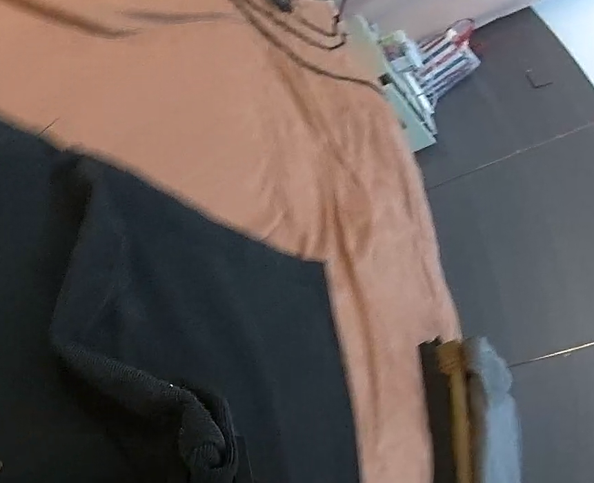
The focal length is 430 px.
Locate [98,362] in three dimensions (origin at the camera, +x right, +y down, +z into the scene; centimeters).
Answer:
(-6.1, 3.6, 11.7)

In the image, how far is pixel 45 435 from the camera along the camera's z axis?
4.14 inches

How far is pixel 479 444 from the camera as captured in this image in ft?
1.229

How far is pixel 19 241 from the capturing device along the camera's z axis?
12.3 centimetres

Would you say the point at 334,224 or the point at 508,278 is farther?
the point at 508,278

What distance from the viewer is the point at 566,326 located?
1151mm

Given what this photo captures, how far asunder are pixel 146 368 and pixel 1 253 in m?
0.070

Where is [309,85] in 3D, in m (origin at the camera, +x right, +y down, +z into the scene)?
(0.020, -0.173, 0.450)

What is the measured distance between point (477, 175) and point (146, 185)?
1.478 metres

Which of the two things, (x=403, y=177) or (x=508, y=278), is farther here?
(x=508, y=278)

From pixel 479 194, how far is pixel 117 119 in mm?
1433

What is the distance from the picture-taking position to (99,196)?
0.146 meters

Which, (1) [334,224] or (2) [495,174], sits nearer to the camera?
(1) [334,224]

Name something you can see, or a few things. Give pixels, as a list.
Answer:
- dark floor [569, 245]

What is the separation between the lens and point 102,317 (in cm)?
13.7

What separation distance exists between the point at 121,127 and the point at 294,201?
0.518ft

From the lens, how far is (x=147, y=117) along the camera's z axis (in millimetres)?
242

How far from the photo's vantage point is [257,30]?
42.1 cm
